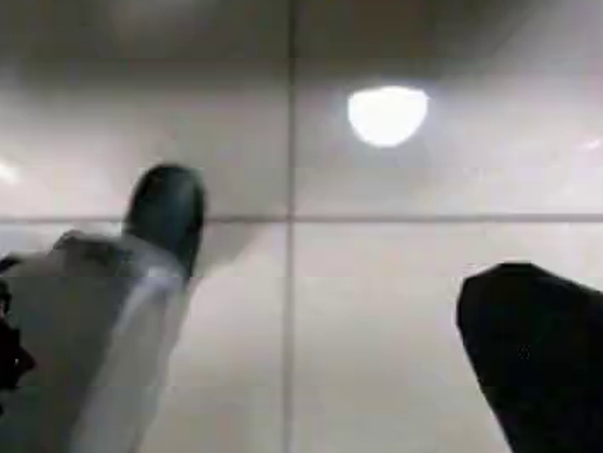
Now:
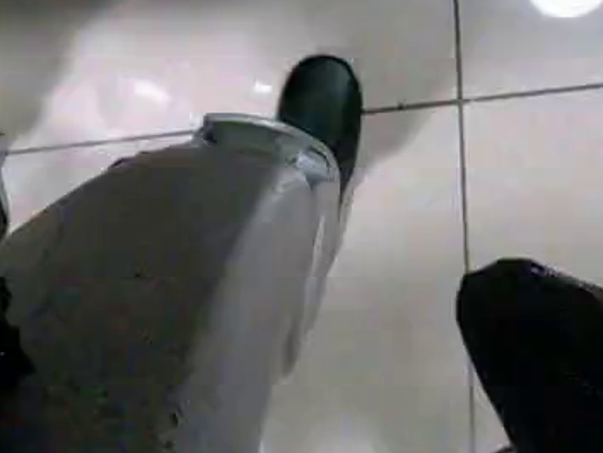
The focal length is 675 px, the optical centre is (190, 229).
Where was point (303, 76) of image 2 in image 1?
[153, 184]
